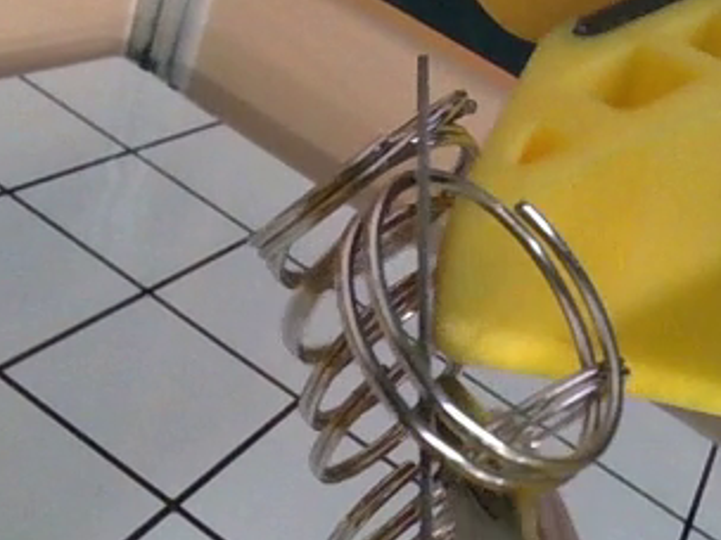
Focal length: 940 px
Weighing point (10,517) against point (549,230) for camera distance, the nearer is point (549,230).
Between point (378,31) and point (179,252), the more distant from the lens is point (378,31).
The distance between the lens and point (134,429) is 41.1 cm.
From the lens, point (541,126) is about 9.0 cm away.
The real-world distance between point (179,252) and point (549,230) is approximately 46.3 cm.
